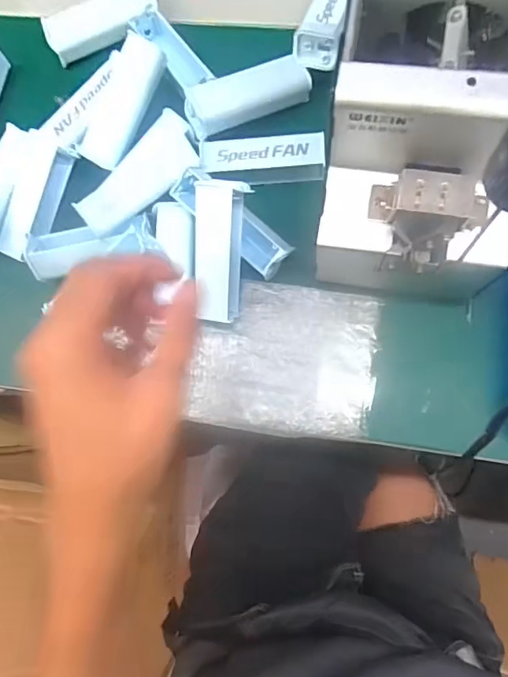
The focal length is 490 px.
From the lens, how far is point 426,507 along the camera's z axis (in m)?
0.519

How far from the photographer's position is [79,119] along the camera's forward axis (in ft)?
1.416

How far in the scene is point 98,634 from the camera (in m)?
0.251

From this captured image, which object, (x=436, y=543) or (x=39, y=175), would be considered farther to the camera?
(x=436, y=543)

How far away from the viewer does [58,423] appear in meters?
0.228

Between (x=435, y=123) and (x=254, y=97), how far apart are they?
0.511 ft

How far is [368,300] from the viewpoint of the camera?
1.298ft

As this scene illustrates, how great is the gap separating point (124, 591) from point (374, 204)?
0.908 ft

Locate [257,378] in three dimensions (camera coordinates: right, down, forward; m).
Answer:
(0.003, 0.033, 0.389)

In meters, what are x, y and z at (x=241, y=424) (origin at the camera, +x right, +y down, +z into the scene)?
(-0.010, 0.069, 0.381)

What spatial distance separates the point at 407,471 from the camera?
0.536m

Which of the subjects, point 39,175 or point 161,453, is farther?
point 39,175

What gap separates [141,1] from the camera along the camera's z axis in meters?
0.454

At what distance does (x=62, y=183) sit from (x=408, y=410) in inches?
13.31

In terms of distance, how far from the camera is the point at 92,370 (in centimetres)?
22.2

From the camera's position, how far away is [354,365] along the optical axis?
389mm

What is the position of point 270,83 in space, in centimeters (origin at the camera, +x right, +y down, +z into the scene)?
(1.3, -20.0, 40.6)

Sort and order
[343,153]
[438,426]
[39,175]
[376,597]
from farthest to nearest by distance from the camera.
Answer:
[376,597] → [39,175] → [438,426] → [343,153]

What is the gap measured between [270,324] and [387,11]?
21.6 cm

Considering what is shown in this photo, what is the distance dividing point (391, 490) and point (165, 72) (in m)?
0.460

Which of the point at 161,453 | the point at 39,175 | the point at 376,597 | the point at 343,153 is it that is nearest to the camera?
the point at 161,453

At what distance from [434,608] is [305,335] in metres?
0.324

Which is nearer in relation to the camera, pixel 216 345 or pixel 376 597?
pixel 216 345
